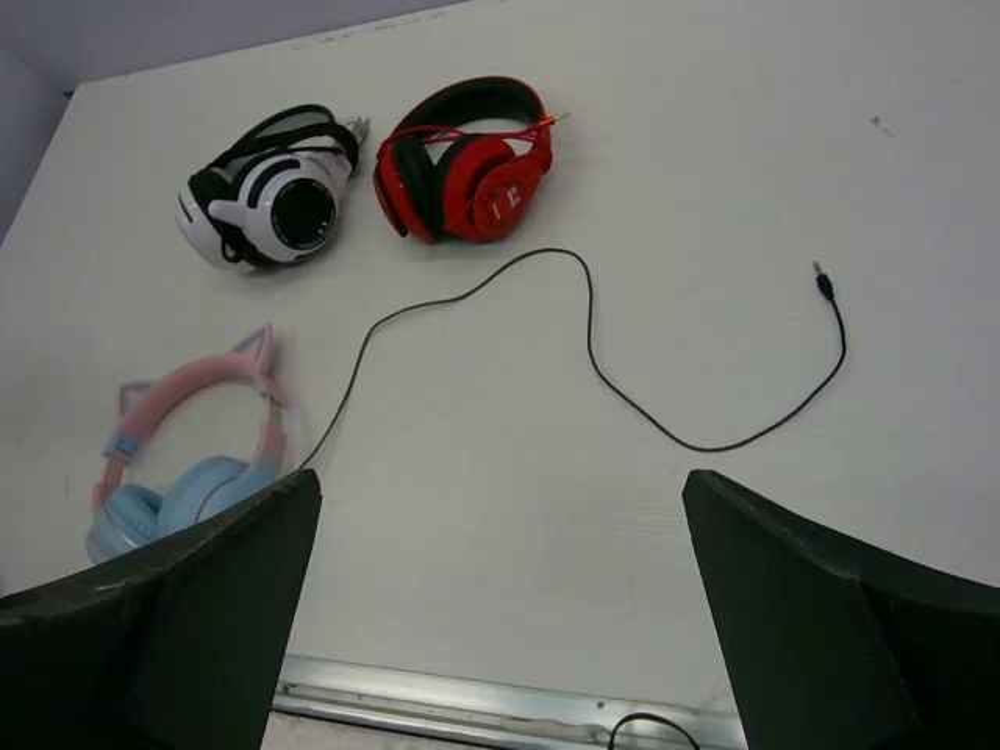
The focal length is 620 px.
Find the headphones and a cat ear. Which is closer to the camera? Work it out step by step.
Headphones: pixel (471, 196), depth ~ 49.2 cm
Cat ear: pixel (255, 347), depth ~ 55.5 cm
Depths: 49.2 < 55.5
Answer: headphones
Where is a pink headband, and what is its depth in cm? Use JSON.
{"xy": [147, 402], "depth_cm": 56.5}
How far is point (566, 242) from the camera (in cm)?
52.5
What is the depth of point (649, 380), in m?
0.46
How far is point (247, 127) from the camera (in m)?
0.72
